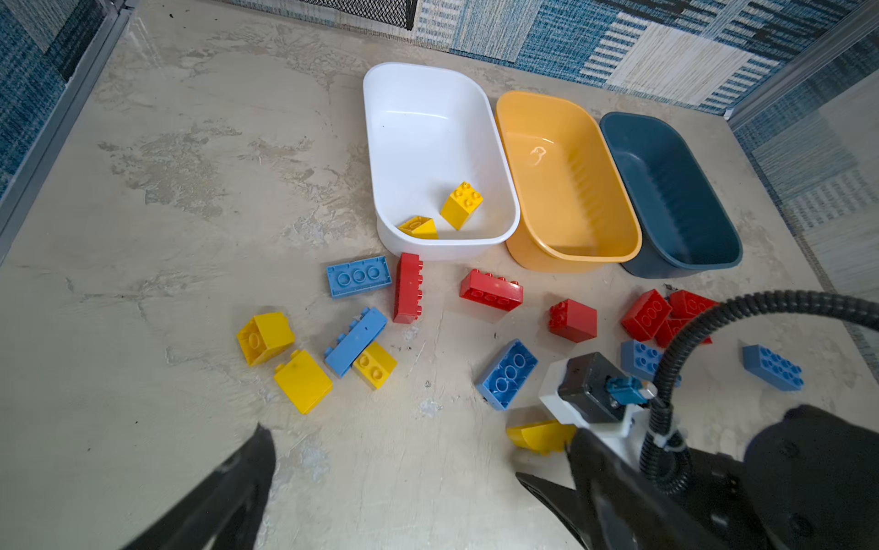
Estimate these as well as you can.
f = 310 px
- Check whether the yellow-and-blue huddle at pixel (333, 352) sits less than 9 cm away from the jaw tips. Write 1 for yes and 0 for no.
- 0
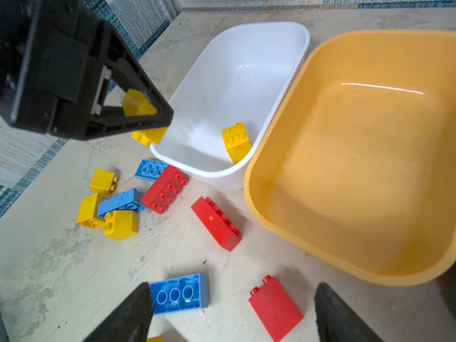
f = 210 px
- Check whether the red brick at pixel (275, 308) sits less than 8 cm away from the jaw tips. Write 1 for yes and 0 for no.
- 0
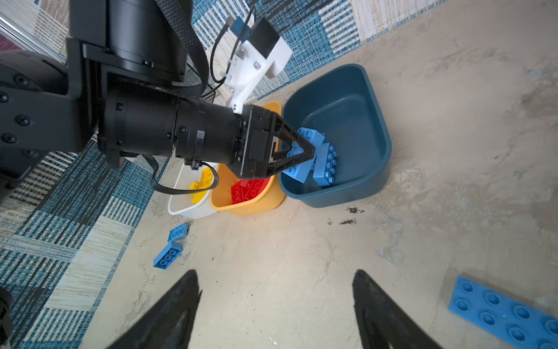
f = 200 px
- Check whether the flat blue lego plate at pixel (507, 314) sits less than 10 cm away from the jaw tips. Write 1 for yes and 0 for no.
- 0
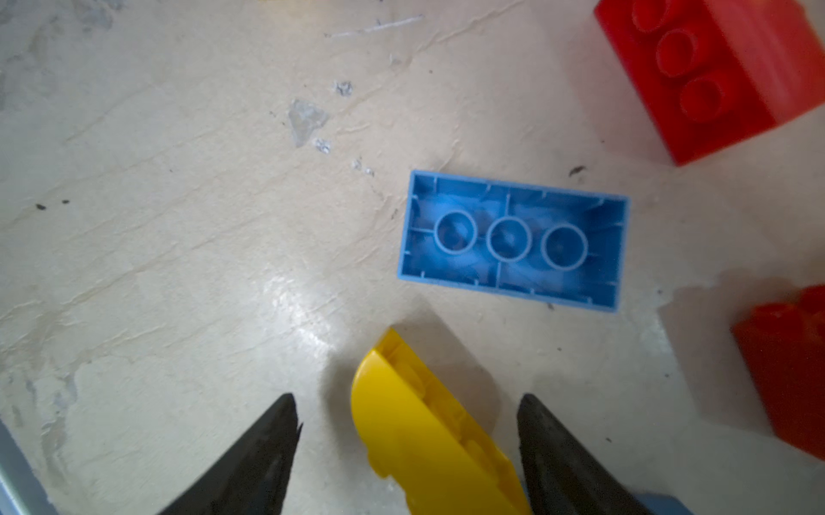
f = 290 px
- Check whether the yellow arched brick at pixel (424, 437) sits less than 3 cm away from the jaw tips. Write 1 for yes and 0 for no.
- 1
